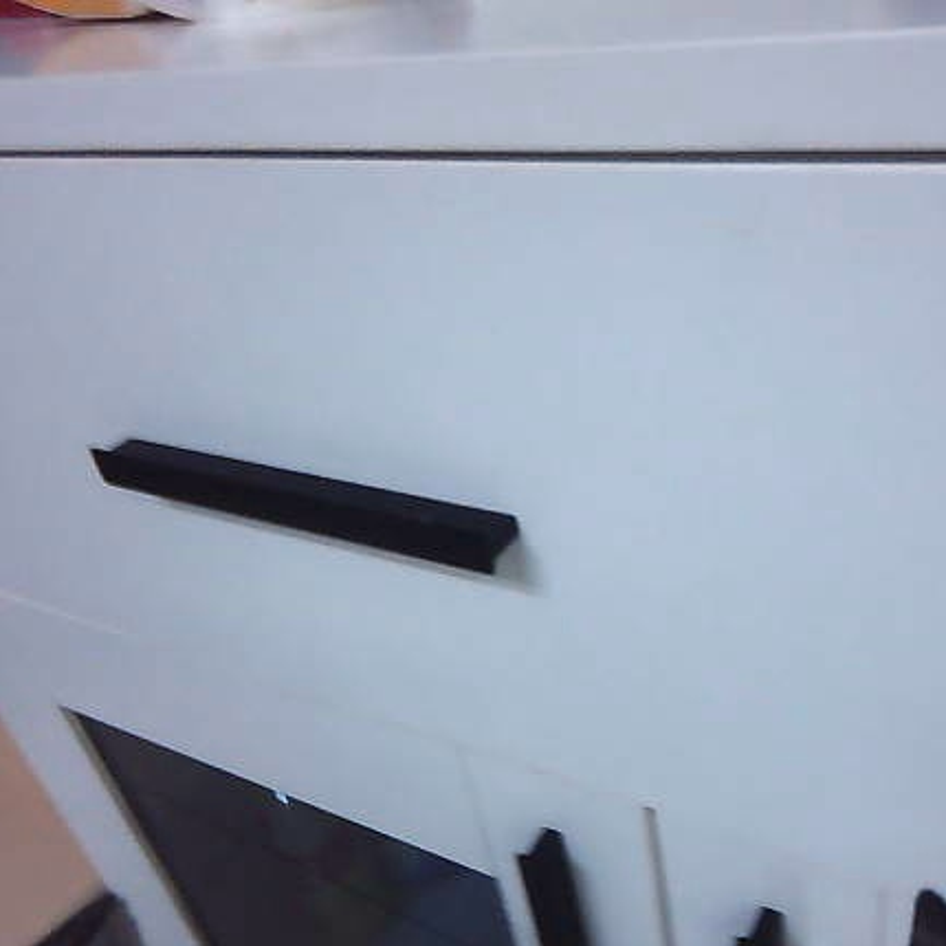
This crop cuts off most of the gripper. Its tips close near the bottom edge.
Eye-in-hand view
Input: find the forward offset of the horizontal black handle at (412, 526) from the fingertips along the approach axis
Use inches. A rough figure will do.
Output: 6
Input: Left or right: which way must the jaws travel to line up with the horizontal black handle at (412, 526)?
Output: left
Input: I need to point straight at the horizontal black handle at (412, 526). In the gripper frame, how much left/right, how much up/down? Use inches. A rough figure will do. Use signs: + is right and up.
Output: (-2, -2)
